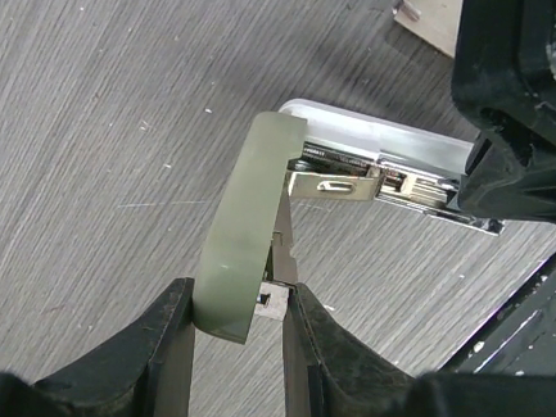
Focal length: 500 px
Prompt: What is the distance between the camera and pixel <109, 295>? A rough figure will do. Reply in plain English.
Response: Somewhere near 271 millimeters.

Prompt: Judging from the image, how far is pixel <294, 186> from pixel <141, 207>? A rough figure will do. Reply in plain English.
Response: Approximately 110 millimeters.

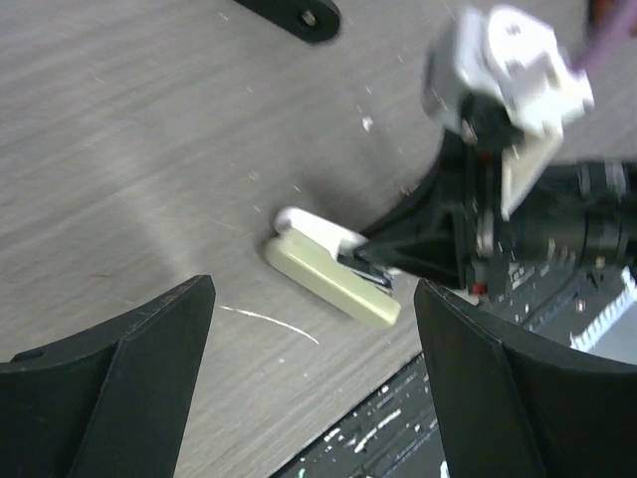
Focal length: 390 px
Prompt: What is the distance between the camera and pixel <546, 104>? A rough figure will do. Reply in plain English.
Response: Somewhere near 115 millimeters.

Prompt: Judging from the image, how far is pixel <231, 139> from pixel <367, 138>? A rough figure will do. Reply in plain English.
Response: Approximately 111 millimeters.

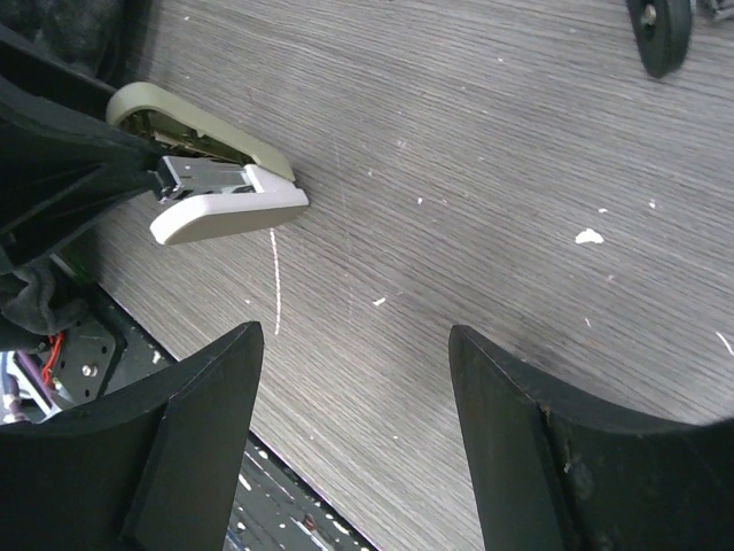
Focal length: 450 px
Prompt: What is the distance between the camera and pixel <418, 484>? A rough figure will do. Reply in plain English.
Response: Somewhere near 229 millimeters.

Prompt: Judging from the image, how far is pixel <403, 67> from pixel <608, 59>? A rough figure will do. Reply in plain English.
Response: Approximately 100 millimeters.

